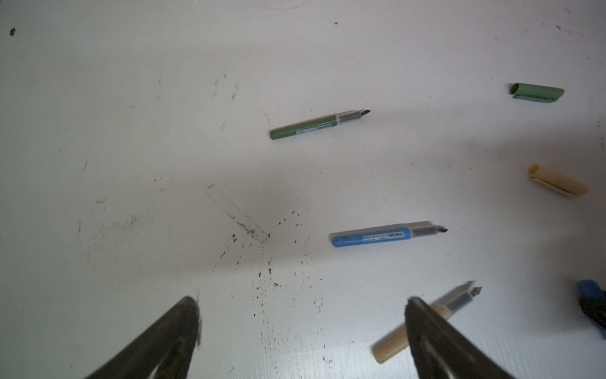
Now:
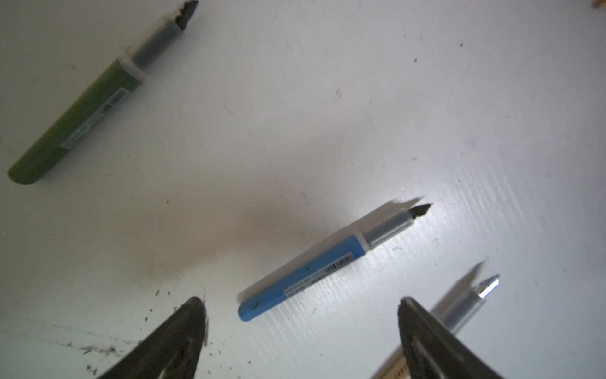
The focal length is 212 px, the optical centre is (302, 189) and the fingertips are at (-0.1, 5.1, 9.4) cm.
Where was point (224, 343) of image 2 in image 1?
[312, 259]
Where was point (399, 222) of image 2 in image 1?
[430, 232]
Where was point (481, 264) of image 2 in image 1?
[472, 281]
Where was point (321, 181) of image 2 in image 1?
[395, 195]
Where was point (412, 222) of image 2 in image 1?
[437, 233]
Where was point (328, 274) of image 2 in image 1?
[389, 240]
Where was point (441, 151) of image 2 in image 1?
[456, 208]
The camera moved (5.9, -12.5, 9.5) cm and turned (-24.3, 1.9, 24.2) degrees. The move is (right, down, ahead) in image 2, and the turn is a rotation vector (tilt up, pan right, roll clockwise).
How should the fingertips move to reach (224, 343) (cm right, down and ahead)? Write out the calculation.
In image 1: (312, 259)
Lens distortion: small
Corrected for the turn = (312, 259) rotated by (24.3, -1.9, -24.2) degrees = (313, 161)
Parallax in y = 161 - 343 = -182 px
Pixels from centre = 161 - 189 = -28 px
Depth = (focal length * move down - pixels from centre * move ahead) / parallax = (212 * (-12.5) - (-28) * 9.5) / (-182) = (-2650 - (-266)) / (-182) = -2384 / (-182) = 13.1 cm
Right of the camera ≈ -4.8 cm
Down from the camera ≈ 9.0 cm
Offset = (right, down, depth) - fingertips = (-4.8, 9.0, 13.1) - (-0.1, 5.1, 9.4) = (-4.7, 3.9, 3.7) cm
Between the fingers? no
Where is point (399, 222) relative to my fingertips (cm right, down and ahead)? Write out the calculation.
In image 1: (430, 232)
Lens distortion: small
Corrected for the turn = (430, 232) rotated by (24.3, -1.9, -24.2) degrees = (415, 86)
Parallax in y = 86 - 222 = -136 px
Pixels from centre = 86 - 189 = -103 px
Depth = (focal length * move down - pixels from centre * move ahead) / parallax = (212 * (-12.5) - (-103) * 9.5) / (-136) = (-2650 - (-978.5)) / (-136) = -1671.5 / (-136) = 12.3 cm
Right of the camera = (x - centre x) * depth / focal length = (399 - 302) * 12.3 / 212 = 5.6 cm
Down from the camera = (y - centre y) * depth / focal length = (222 - 189) * 12.3 / 212 = 1.9 cm
Offset = (right, down, depth) - fingertips = (5.6, 1.9, 12.3) - (-0.1, 5.1, 9.4) = (5.7, -3.2, 2.9) cm
Between the fingers? no
